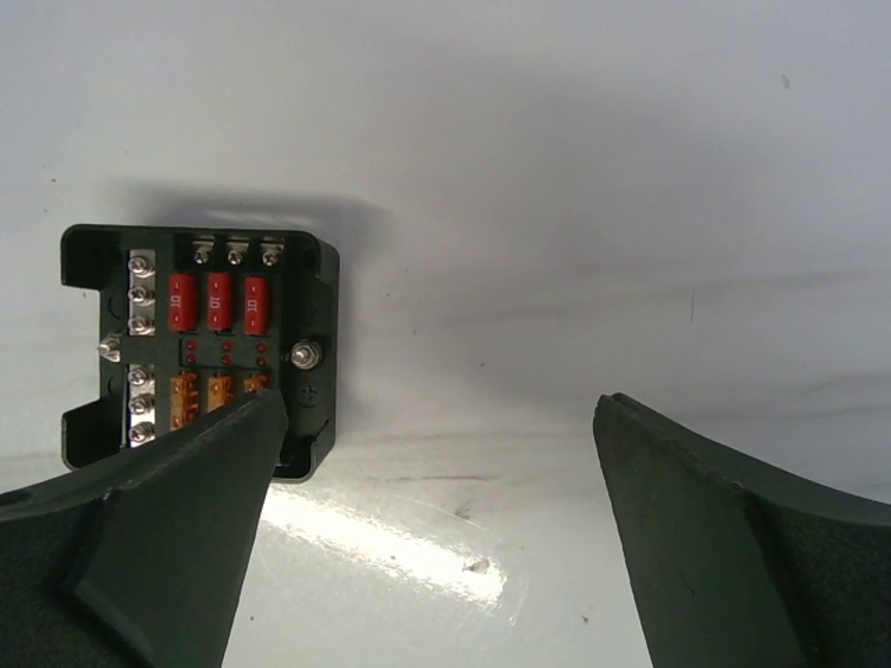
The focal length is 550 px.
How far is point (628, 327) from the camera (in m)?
0.211
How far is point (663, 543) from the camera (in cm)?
10.5
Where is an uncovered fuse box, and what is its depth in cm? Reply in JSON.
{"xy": [215, 316], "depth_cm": 18.0}
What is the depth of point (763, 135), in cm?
20.7
